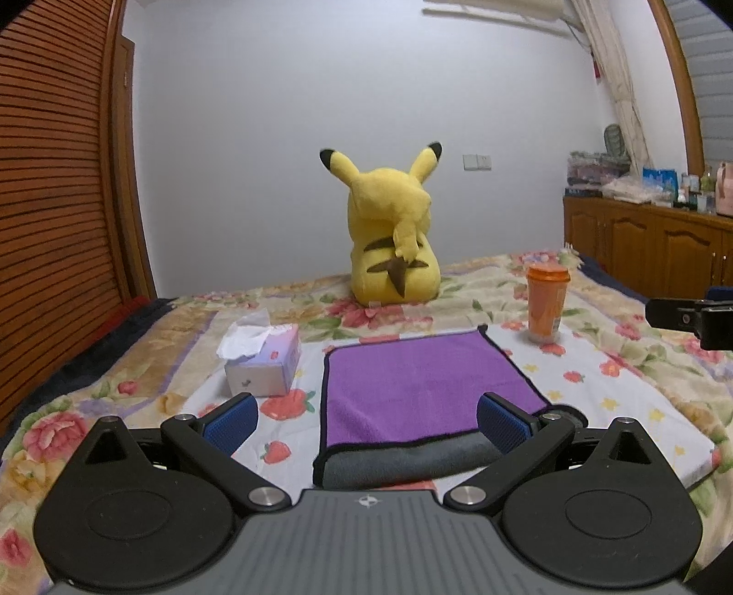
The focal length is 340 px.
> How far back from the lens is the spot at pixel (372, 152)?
166.6 cm
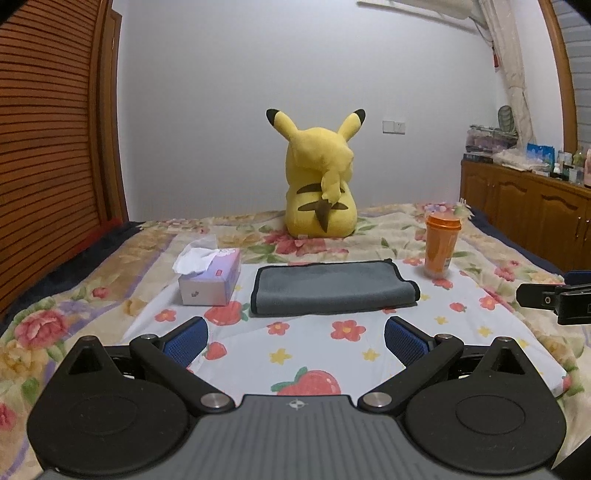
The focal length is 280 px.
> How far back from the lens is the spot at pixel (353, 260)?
71.3 cm
